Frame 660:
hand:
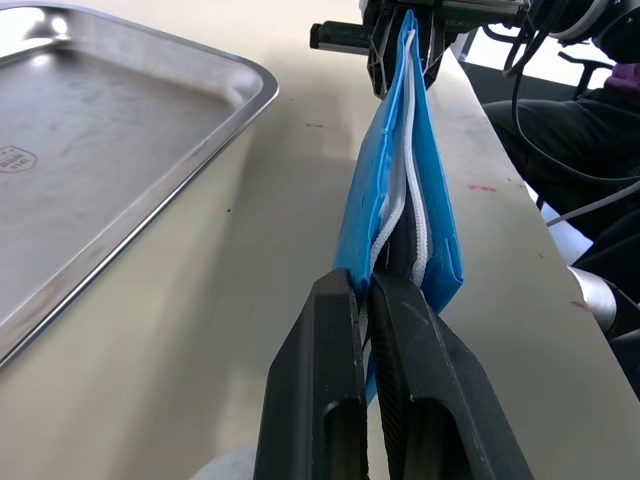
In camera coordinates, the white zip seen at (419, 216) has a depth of 100 mm.
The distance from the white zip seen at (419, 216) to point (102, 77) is 277 mm.
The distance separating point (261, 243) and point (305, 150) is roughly 87 mm.
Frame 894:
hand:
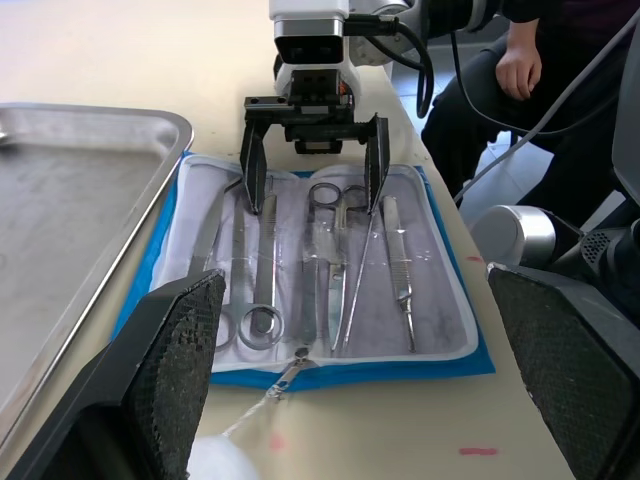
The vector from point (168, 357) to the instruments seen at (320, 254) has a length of 167 mm.
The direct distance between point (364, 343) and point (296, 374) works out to 37 mm.
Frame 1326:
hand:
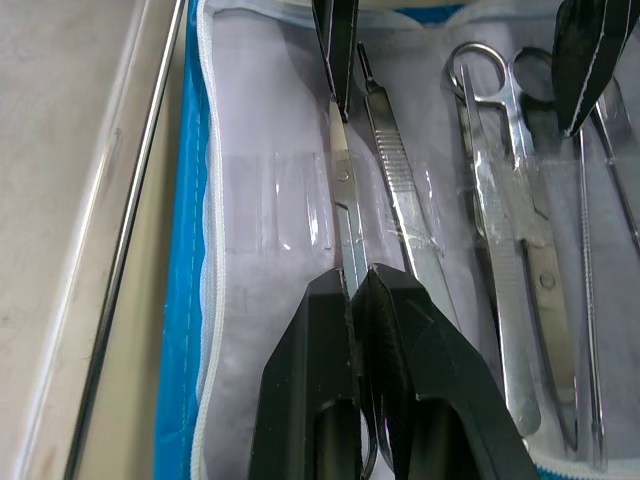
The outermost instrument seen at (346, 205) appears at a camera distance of 117 mm.
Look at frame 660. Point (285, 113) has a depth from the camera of 276 mm.
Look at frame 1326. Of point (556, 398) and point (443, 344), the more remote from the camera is point (556, 398).
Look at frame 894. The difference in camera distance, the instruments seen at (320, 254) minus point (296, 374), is 50 mm.
